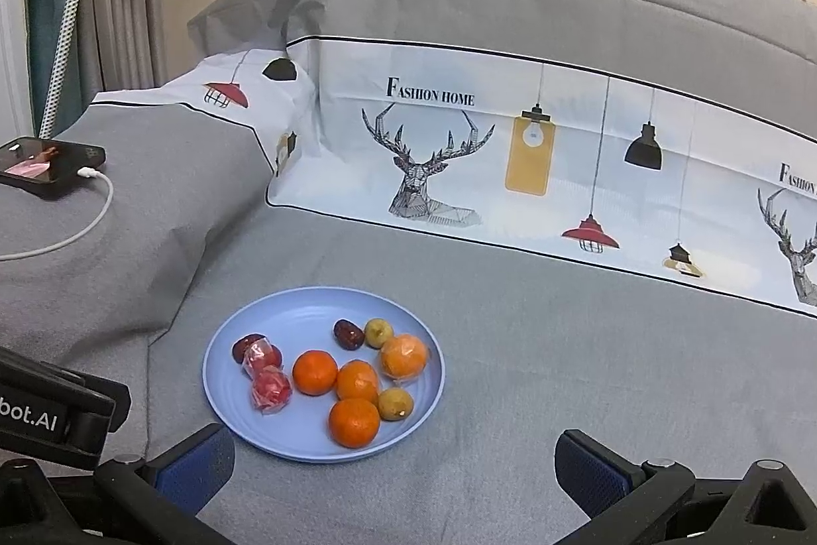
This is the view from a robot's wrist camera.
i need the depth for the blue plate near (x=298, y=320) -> 46.8 centimeters from the camera.
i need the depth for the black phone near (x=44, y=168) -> 35.4 centimeters from the camera.
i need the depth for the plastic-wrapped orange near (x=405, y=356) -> 40.9 centimeters from the camera.
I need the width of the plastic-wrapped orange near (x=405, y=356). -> Somewhere near 4.1 centimeters.
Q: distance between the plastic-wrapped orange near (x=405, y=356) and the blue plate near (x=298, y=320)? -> About 12.1 centimeters.
